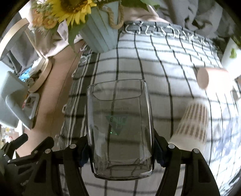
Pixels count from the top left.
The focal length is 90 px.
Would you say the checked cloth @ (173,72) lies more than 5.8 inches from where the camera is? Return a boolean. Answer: True
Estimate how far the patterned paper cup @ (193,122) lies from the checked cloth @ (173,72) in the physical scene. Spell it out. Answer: Six inches
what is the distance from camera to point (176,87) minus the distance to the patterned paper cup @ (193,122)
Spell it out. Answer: Three inches
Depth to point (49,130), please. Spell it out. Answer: Eight inches
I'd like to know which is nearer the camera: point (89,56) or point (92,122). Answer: Point (92,122)
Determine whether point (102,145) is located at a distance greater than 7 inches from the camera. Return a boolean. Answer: False
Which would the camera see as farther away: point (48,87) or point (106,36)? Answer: Point (48,87)
